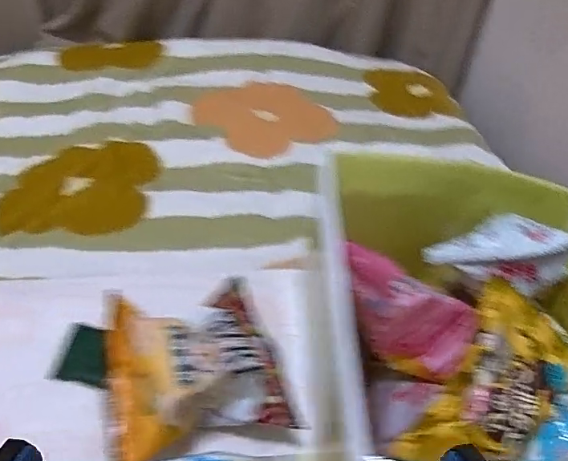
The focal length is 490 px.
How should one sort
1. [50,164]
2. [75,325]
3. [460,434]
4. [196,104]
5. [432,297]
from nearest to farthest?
1. [460,434]
2. [432,297]
3. [75,325]
4. [50,164]
5. [196,104]

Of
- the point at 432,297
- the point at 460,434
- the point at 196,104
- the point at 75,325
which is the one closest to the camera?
the point at 460,434

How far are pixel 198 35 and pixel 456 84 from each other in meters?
0.79

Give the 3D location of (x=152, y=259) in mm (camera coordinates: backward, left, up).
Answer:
(-701, 191, -39)

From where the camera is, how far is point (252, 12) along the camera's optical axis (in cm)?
132.3

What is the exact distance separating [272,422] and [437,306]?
0.13 meters

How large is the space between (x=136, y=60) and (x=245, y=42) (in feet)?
0.96

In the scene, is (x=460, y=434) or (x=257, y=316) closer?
(x=460, y=434)

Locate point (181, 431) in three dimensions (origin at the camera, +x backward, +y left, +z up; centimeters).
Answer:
(-29.0, 6.5, -12.7)

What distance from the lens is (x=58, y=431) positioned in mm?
306

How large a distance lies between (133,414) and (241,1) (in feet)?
4.16

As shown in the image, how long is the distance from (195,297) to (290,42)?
3.485 ft

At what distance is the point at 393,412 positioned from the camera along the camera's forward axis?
0.31 meters

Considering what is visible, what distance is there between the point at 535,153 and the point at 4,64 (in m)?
1.33

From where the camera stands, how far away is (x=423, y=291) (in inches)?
11.55

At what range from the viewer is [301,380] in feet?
1.22

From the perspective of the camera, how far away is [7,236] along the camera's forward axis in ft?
2.23

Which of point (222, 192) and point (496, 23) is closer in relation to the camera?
point (222, 192)

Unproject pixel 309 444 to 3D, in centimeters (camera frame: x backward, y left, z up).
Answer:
(-33.2, -2.0, -15.3)

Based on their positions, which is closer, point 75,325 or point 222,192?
point 75,325

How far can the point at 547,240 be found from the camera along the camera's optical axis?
339mm

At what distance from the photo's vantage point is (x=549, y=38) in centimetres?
102.5

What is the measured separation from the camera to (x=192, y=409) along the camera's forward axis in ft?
0.95
